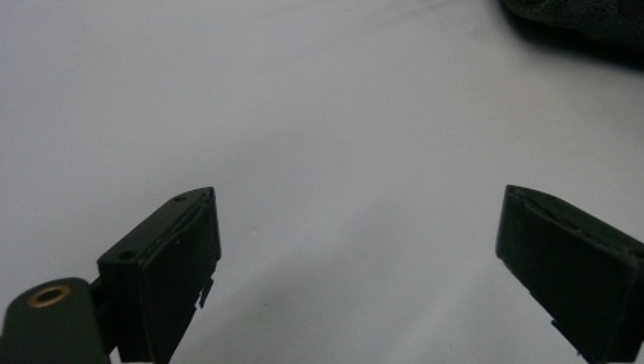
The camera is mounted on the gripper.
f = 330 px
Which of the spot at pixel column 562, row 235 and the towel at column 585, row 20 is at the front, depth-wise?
The spot at pixel column 562, row 235 is closer to the camera.
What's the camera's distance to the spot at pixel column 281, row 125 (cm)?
The spot at pixel column 281, row 125 sits about 19.2 cm away.
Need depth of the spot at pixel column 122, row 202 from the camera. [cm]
About 15.1 cm from the camera.
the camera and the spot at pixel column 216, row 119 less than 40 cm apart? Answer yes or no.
Yes
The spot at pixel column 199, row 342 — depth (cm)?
11.9 cm.
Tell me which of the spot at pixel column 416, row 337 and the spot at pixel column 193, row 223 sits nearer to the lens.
The spot at pixel column 193, row 223.
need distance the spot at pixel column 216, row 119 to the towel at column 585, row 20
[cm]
Approximately 29.3 cm.
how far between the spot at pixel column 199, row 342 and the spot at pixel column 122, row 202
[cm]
I'd say 7.5 cm.
